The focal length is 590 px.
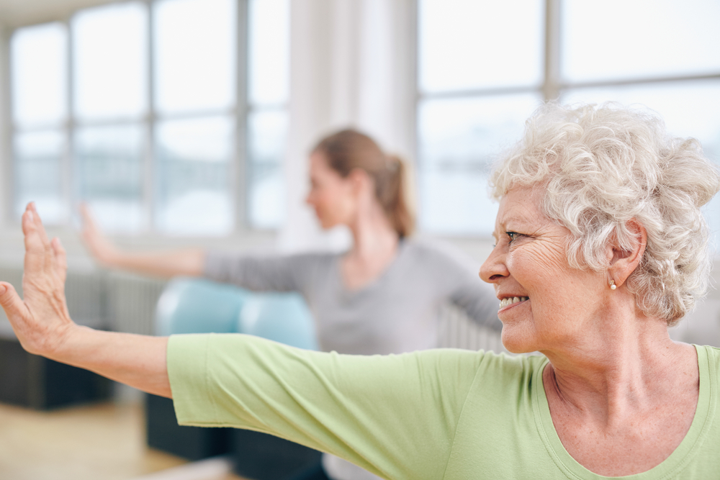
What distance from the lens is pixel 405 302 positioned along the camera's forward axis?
1.79 m

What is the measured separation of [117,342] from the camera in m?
0.95

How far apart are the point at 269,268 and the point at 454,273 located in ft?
2.08

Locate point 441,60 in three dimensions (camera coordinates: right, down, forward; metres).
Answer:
(0.48, -1.06, 3.49)

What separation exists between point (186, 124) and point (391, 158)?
5.53 feet

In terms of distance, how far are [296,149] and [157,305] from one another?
1.20 meters

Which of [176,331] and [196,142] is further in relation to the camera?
[196,142]

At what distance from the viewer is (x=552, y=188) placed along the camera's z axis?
0.90 metres

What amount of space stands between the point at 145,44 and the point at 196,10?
56 centimetres

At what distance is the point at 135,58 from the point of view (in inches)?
83.4

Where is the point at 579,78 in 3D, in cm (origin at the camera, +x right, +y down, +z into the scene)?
(115, -84, 311)

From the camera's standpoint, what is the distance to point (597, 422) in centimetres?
91

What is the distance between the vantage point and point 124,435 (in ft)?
6.75

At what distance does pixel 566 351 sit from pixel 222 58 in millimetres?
2854

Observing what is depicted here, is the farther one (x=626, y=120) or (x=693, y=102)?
(x=693, y=102)

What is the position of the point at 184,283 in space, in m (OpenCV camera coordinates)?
(-0.83, 0.21, 2.82)

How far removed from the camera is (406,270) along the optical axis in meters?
1.84

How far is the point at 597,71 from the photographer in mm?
3045

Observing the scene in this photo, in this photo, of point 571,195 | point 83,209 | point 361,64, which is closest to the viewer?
point 571,195

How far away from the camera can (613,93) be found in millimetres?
3004

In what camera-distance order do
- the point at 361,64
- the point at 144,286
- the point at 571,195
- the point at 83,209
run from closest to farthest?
the point at 571,195, the point at 83,209, the point at 144,286, the point at 361,64

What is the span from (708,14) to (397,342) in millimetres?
2220
